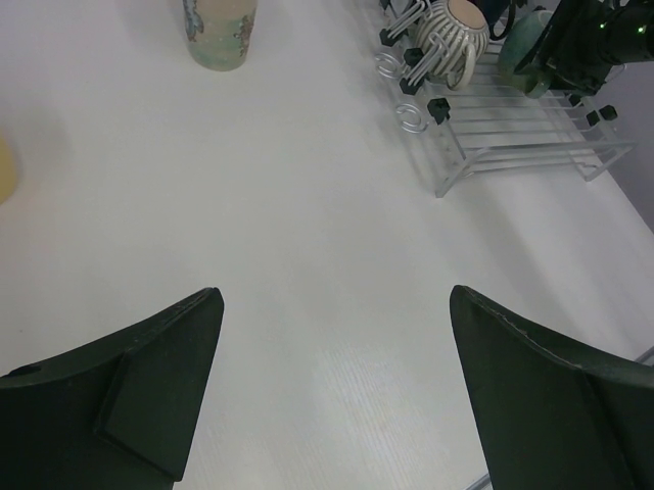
Say how much deeper the spot at pixel [435, 302] sits than the spot at pixel [164, 442]. No need to be exact. Don't use digits.

three hundred sixty-seven millimetres

Please compute the straight-line distance between the spot at pixel [592, 55] and the rack at [521, 133]. No need to be exact. Don't use digits.

one hundred eighty-three millimetres

Is the rack at [521, 133] more than 1000 millimetres from where the picture was taken? Write 1 for yes and 0 for no.

0

Of the spot at pixel [465, 315] and the spot at pixel [45, 450], which is a longer way from the camera?

the spot at pixel [465, 315]

How far away from the viewer does the spot at pixel [248, 114] sit? No need to be exact. Don't use digits.

four hundred ninety-nine millimetres

Please report the distance between the lens and the spot at pixel [592, 55]. No need to be exact. Don't use digits.

four hundred fifty-four millimetres

